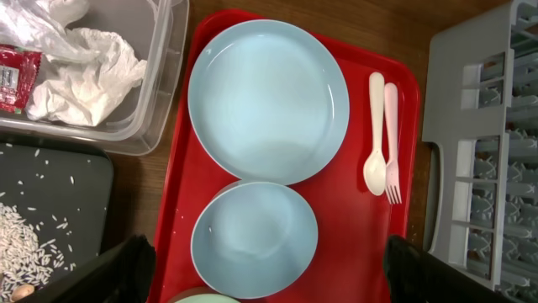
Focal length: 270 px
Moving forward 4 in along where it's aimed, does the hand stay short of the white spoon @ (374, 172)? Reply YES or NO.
YES
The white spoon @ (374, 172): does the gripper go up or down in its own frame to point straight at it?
down
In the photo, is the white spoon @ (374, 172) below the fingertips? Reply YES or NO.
NO
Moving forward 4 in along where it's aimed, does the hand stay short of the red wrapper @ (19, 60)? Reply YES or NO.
YES
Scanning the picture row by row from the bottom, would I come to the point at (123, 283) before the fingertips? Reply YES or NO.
YES
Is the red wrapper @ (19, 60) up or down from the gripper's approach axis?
up
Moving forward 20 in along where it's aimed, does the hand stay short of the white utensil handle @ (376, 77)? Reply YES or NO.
NO
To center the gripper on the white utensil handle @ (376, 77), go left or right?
right
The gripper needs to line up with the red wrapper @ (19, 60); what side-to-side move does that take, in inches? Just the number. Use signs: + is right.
-8.2
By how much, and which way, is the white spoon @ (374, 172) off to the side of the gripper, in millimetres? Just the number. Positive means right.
133
